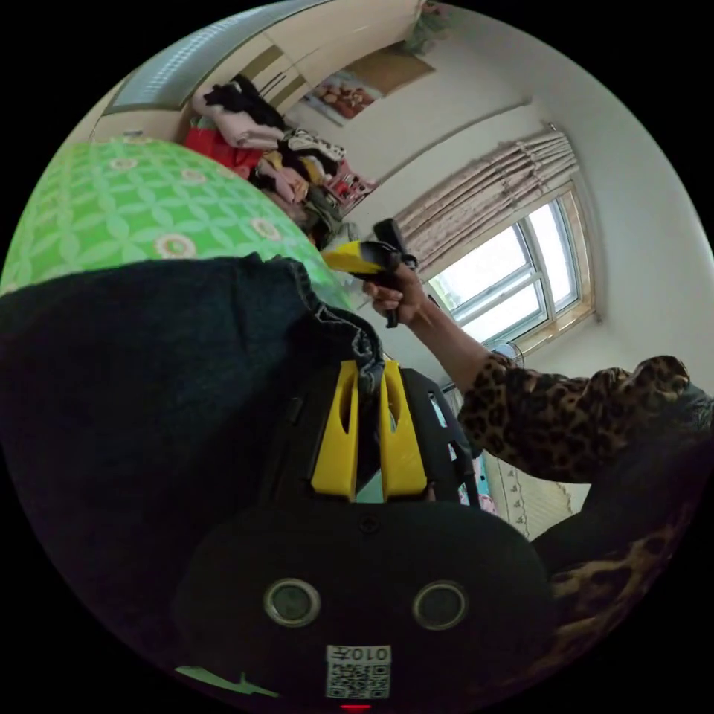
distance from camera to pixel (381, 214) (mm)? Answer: 1436 mm.
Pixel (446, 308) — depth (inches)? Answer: 86.3 in.
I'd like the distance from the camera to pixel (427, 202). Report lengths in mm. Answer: 1239 mm.
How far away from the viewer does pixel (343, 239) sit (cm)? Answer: 141.0 cm.
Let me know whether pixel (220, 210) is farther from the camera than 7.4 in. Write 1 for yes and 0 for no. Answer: 1
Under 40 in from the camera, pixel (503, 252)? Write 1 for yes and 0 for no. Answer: 0
